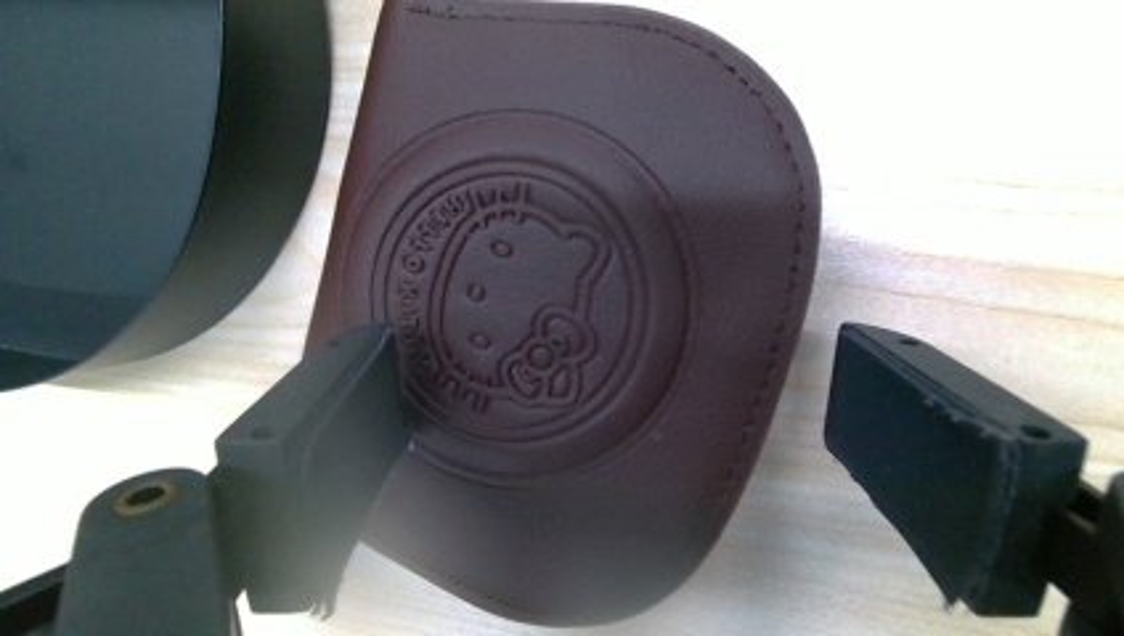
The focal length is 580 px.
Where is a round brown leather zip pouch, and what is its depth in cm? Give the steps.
Position in the image: (576, 231)
Endpoints: (329, 261), (788, 359)
Size in pixels = √((788 − 329)² + (359 − 261)²) = 469 px
True size ≈ 8.1 cm
Distance = focal length × true size ÷ size in pixels = 580 × 8.1 ÷ 469 = 10.0 cm
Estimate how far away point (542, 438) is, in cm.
10.0
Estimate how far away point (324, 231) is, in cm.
13.2
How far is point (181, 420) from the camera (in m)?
0.146
